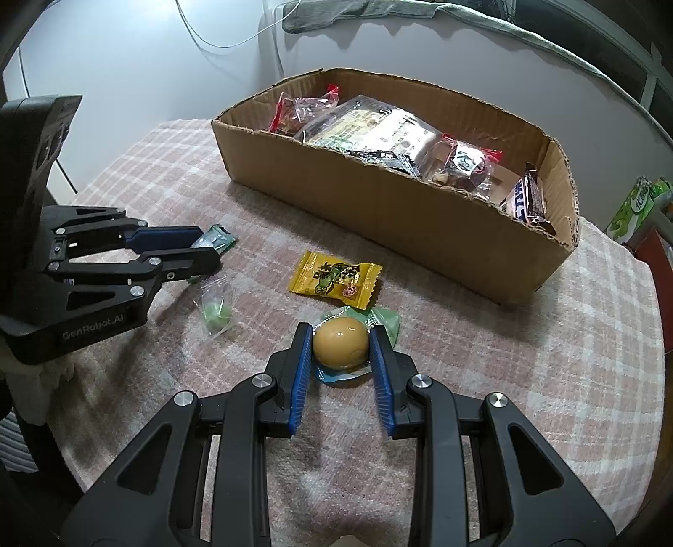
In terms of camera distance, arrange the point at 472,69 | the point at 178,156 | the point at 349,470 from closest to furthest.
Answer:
the point at 349,470 < the point at 178,156 < the point at 472,69

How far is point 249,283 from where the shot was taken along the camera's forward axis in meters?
0.153

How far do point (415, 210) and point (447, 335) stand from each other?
6.9cm

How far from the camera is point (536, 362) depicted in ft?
0.371

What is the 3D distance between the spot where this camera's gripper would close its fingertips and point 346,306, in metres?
0.019

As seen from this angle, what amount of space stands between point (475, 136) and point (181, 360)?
0.303 meters

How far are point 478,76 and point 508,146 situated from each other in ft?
1.341

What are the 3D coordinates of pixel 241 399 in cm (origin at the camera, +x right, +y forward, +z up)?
(-3.0, 6.8, -4.1)

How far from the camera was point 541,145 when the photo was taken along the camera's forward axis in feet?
0.545

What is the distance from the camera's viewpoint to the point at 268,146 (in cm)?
14.3

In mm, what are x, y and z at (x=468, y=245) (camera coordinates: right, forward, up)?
(65, 117, 10)

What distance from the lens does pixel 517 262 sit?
105mm

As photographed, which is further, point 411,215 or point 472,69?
point 472,69

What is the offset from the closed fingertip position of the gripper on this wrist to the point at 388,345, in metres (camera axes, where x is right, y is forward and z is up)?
(0.020, -0.026, 0.003)

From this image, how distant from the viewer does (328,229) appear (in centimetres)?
17.5

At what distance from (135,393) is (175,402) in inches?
3.63

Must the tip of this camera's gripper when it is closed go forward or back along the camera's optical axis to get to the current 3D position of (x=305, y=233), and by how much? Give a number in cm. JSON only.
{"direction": "forward", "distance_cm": 4.6}

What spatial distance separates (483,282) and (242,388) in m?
0.131

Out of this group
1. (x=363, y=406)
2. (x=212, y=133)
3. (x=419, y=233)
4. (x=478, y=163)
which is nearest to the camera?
(x=363, y=406)

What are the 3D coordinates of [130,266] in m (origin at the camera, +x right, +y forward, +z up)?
(-0.107, 0.102, 0.000)

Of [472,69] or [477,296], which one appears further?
[472,69]

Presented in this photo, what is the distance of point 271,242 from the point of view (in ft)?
0.561

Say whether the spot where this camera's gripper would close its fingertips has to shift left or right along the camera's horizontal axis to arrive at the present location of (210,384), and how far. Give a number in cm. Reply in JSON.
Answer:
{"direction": "left", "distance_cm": 6.8}

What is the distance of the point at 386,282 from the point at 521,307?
0.092 m

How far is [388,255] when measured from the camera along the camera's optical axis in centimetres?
16.1

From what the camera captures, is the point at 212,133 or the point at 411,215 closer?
the point at 411,215

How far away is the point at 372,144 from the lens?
168mm
